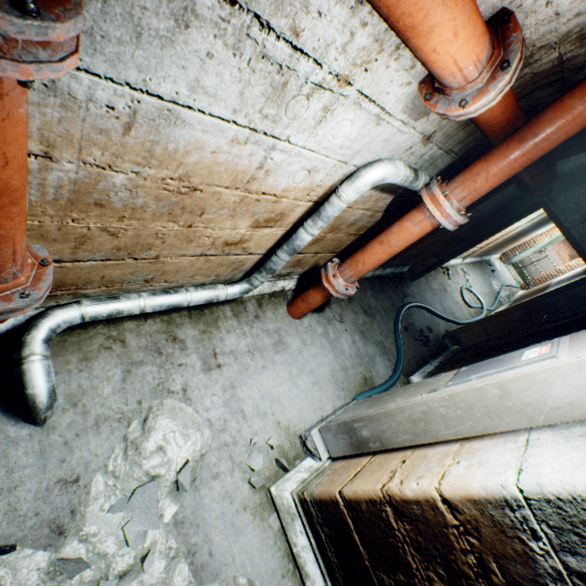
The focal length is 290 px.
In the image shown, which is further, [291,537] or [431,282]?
[431,282]

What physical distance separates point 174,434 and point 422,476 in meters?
1.47

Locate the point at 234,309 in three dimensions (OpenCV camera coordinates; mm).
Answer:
(-544, 150, 2740)

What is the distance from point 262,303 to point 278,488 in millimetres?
1579

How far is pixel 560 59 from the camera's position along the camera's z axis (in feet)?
4.98

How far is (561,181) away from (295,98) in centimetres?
460

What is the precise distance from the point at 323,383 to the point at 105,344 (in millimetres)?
1945

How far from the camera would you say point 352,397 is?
10.2 feet

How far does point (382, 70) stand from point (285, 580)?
295 cm

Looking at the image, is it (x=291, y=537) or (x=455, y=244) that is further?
(x=455, y=244)

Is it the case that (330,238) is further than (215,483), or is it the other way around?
(330,238)

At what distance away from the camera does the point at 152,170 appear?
121 cm

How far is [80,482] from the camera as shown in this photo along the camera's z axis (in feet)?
5.16

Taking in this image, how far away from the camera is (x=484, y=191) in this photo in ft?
6.12

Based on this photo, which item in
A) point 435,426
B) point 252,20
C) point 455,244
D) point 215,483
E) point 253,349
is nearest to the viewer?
point 252,20

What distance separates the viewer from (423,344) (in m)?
4.57

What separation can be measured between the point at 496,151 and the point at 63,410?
2944 millimetres

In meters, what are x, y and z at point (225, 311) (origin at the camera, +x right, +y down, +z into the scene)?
(-0.61, 0.17, 2.66)

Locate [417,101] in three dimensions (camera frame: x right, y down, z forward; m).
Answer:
(0.64, -0.98, 1.50)

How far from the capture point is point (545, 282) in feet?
35.9

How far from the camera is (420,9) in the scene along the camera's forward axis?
84 cm

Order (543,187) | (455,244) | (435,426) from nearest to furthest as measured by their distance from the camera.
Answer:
1. (435,426)
2. (543,187)
3. (455,244)

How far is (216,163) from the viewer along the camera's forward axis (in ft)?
4.31
